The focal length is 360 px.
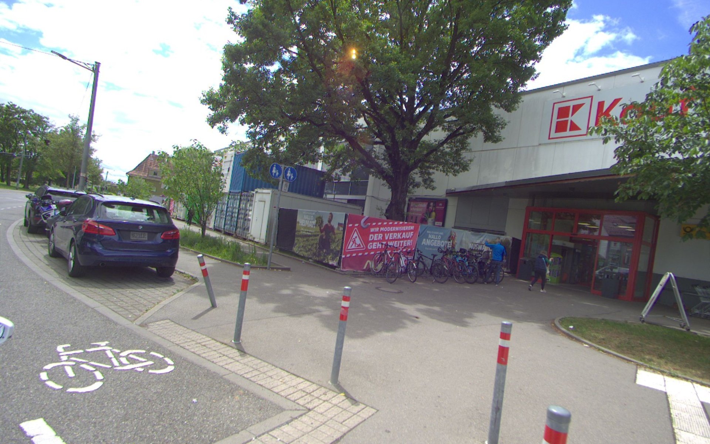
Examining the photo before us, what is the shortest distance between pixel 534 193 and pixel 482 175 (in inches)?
190

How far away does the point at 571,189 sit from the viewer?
16083mm

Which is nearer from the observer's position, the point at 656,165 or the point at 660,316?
the point at 656,165

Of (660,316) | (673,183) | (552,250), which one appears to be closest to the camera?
(673,183)

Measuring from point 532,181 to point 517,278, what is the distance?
4.73 meters

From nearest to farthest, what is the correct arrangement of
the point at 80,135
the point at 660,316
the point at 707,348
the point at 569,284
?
the point at 707,348 < the point at 660,316 < the point at 569,284 < the point at 80,135

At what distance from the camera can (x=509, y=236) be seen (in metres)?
18.6

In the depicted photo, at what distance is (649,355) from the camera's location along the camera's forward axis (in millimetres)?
6192

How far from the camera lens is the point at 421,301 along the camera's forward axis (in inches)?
354

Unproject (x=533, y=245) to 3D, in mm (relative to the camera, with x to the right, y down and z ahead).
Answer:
(9870, 740, 20344)

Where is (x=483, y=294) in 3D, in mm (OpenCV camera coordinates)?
(4055, 1917, 11622)

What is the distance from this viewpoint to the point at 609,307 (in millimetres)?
12191

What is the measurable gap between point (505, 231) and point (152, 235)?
1937 centimetres

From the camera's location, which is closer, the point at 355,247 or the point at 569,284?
the point at 355,247

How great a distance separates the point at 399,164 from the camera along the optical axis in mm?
18362

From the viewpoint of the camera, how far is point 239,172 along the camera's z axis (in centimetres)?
2386

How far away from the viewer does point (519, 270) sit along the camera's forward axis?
18.7m

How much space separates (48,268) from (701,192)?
44.8ft

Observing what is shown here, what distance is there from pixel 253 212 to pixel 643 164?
59.4ft

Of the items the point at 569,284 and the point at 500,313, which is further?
the point at 569,284

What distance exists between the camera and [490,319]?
7912 millimetres

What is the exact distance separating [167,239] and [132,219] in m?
1.64

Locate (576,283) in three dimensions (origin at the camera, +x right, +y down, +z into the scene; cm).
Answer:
(1249, 279, 2072)
